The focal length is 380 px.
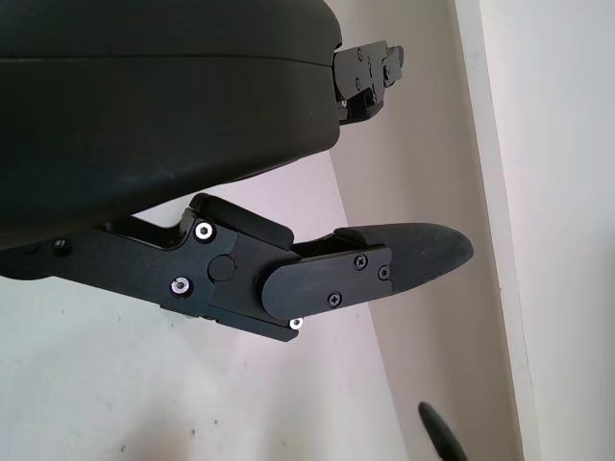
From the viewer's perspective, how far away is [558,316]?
0.556 m

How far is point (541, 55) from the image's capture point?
0.454 meters

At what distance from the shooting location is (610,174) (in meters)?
0.481

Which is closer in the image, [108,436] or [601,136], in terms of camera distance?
[108,436]

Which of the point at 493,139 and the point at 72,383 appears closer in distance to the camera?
the point at 72,383

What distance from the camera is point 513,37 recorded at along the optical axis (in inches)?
17.79

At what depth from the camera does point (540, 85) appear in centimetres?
46.4

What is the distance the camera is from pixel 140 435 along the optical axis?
207mm

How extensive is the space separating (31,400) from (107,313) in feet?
0.170

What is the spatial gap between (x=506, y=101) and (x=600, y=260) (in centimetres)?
26.0

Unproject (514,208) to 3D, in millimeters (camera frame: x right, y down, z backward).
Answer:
(288, -25, -519)

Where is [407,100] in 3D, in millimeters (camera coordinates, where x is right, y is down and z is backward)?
(139, -174, -517)

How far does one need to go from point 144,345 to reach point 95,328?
0.117 ft

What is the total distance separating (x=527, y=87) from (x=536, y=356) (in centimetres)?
40.5

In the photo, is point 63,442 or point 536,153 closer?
point 63,442

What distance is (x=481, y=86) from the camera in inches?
18.46

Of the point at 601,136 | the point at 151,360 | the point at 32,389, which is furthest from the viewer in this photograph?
the point at 601,136

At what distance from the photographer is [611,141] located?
1.537 ft

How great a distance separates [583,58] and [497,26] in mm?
109

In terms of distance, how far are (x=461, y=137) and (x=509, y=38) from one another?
0.414 feet

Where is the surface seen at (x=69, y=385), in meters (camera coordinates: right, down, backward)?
(-0.111, 0.074, -0.174)

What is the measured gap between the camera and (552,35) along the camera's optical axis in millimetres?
445

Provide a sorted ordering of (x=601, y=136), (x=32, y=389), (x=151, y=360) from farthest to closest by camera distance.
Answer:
(x=601, y=136) → (x=151, y=360) → (x=32, y=389)
